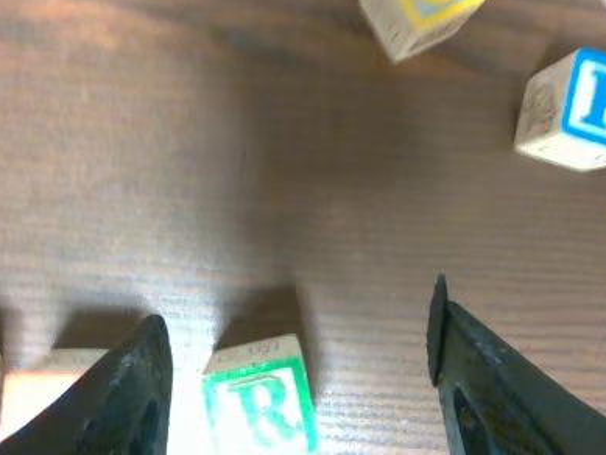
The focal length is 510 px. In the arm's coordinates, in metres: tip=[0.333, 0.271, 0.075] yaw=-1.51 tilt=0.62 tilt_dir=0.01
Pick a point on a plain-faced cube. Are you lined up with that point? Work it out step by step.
Plain-faced cube: pixel (256, 385)
Going straight down, the gripper lands at: (282, 317)
Error right in the image ≈ -0.008 m
Error up in the image ≈ -0.017 m
Image right, in the arm's axes = (cos(yaw), sin(yaw)) = (cos(-1.51), sin(-1.51)) = (0.061, -0.998)
Image up, in the arm's axes = (-sin(yaw), cos(yaw)) = (0.998, 0.061)
Move = error right · image right + error up · image up = -0.008 · (0.061, -0.998) + (-0.017) · (0.998, 0.061) = (-0.017, 0.007) m
Target = tip + move = (0.333, 0.271) + (-0.017, 0.007) = (0.316, 0.278) m
Length of the move = √((-0.017)² + 0.007²) = 0.018 m
Lined up (within 0.02 m)? 0.018 < 0.02, so yes
